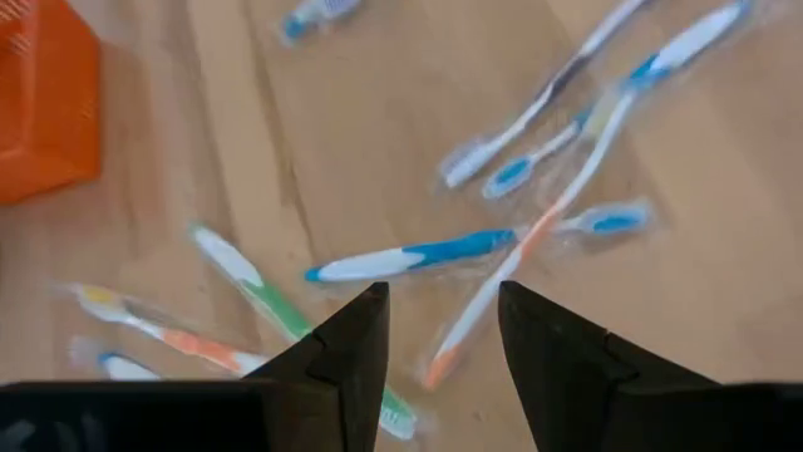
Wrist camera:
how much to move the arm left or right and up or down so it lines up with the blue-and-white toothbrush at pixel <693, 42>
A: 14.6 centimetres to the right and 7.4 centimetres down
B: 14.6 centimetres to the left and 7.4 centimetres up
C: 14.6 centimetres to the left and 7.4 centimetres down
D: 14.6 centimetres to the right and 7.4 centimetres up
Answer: D
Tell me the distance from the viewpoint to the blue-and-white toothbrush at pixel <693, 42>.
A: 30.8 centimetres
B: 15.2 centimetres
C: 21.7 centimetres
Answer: C
